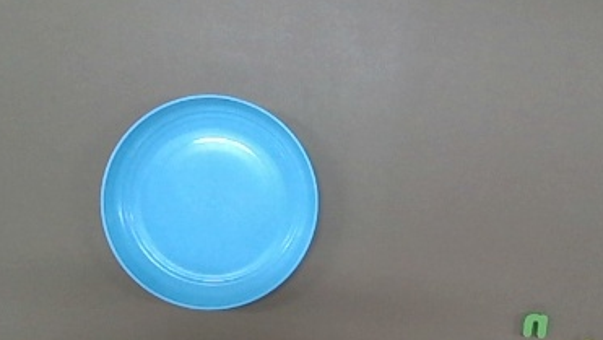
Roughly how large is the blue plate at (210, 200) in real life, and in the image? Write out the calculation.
True span ≈ 19.9 cm
Edge pixels: (101, 201), (317, 201)
Span in the image = 317 − 101 = 216 px
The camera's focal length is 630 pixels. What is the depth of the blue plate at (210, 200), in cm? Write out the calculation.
Distance = focal length × true span ÷ span in the image = 630 × 19.9 ÷ 216 = 58.0 cm
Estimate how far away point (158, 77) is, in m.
0.593
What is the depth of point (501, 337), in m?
0.623
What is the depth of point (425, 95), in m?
0.608
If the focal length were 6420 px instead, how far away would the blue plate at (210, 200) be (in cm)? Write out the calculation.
Distance = focal length × true span ÷ span in the image = 6420 × 19.9 ÷ 216 = 591.5 cm
